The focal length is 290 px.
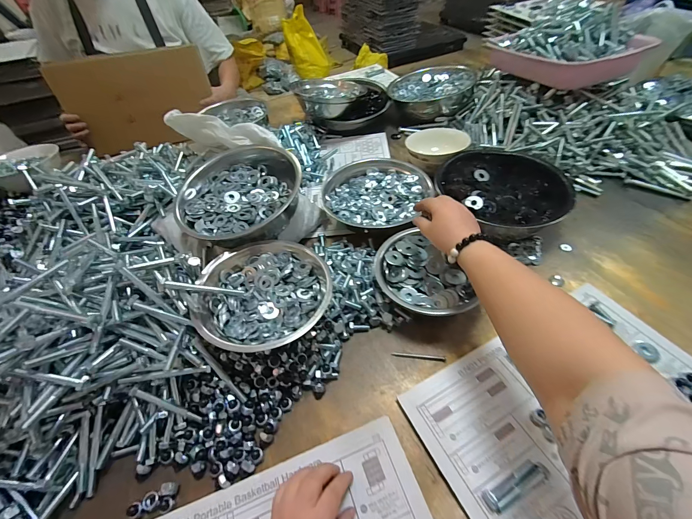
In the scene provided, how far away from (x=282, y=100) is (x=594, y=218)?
98.2 centimetres

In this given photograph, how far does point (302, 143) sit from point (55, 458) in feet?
2.333

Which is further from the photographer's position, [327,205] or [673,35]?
[673,35]

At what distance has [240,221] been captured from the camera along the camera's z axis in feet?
1.641

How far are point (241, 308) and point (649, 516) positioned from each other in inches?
15.99

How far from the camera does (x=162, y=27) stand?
904mm

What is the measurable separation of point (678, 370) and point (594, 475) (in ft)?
1.195

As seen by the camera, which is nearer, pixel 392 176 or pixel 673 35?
pixel 392 176

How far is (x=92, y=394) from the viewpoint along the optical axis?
0.370m

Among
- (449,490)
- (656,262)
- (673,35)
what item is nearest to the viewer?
(449,490)

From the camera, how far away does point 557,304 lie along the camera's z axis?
26.5cm

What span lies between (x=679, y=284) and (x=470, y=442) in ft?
1.539

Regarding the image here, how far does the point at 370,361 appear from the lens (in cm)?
43.7

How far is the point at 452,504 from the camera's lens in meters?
0.329

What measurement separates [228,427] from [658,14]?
1.320 meters

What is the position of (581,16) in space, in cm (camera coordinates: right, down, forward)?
(51.0, -52.6, 63.9)

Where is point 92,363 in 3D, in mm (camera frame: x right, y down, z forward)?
(-306, 126, 356)

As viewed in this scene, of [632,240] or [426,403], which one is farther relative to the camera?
[632,240]

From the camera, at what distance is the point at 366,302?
0.469 meters

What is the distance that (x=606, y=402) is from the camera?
202 millimetres

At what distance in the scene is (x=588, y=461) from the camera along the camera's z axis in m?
0.190

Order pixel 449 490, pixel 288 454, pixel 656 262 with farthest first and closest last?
pixel 656 262 > pixel 288 454 > pixel 449 490

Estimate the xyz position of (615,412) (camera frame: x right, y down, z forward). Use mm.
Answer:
(176, 100, 193)
